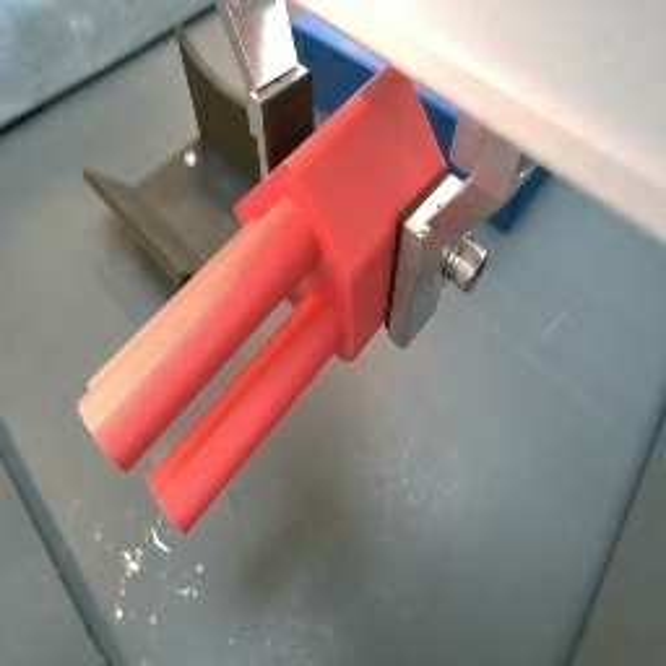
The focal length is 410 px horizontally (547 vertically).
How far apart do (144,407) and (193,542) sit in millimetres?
142

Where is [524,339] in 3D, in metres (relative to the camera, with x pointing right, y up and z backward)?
(0.129, -0.003, -0.262)

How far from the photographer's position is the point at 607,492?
0.216 m

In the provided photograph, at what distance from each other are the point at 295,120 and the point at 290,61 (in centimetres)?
1.4

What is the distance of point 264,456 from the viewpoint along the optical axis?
233 millimetres

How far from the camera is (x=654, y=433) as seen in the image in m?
0.231

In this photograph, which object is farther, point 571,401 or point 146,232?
point 146,232

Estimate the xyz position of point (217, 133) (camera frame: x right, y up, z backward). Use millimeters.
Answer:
(-89, 124, -334)

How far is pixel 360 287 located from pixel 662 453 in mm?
206

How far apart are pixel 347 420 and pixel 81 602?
15.4 centimetres

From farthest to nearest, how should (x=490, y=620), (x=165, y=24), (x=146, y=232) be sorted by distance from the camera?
(x=165, y=24)
(x=146, y=232)
(x=490, y=620)

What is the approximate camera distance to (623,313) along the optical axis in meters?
0.268

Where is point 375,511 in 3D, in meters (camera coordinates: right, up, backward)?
(0.027, -0.072, -0.217)

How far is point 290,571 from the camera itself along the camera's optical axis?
0.673ft

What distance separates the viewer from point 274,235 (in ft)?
0.345

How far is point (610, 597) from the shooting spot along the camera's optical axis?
18.5cm

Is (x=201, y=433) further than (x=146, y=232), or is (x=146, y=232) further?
(x=146, y=232)

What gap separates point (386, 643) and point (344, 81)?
1.029 feet

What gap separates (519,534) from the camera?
209 millimetres

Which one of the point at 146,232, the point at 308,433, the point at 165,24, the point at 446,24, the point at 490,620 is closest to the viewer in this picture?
the point at 446,24

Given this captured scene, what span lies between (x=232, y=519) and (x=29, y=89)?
0.382 m

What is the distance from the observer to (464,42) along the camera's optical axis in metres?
0.068
